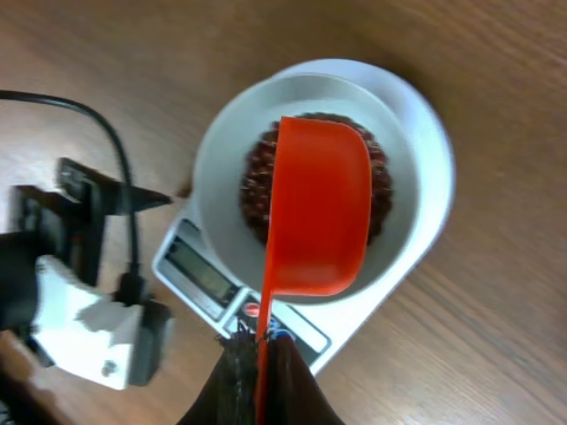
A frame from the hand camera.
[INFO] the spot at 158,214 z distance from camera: 321 millimeters
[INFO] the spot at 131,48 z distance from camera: 315 millimeters
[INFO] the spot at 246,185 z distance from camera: 244 millimeters
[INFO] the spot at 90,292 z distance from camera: 197 millimeters
